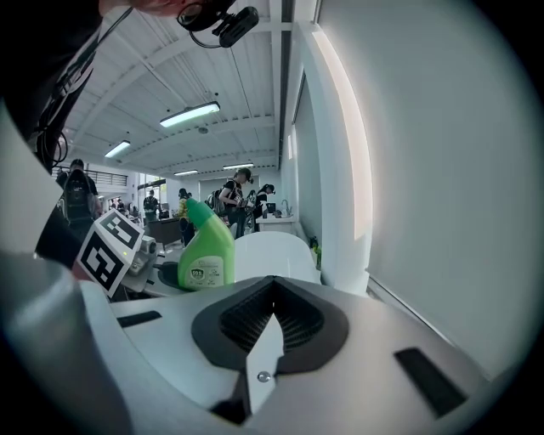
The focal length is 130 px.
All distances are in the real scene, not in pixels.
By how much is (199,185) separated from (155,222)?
1.947 meters

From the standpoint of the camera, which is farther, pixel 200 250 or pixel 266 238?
pixel 266 238

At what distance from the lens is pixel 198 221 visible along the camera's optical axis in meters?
0.152

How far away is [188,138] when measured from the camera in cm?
239.1

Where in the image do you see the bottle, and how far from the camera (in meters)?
(206, 251), 0.148 meters

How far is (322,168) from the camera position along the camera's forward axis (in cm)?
63.7

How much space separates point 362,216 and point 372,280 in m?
0.449

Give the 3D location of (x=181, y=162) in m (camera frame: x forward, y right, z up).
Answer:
(3.840, -3.279, 1.871)

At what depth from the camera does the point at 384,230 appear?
40.5 centimetres

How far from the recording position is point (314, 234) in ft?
4.356

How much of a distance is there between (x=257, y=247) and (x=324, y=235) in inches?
22.13

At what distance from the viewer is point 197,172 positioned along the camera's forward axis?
3.883m

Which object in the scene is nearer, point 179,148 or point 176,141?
point 176,141

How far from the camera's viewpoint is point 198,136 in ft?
7.871

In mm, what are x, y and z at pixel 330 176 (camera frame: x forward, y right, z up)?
(560, 268, 181)

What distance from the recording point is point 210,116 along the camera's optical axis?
2.051m

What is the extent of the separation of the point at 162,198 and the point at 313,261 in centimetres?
479.9

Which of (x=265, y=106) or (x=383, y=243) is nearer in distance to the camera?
(x=383, y=243)
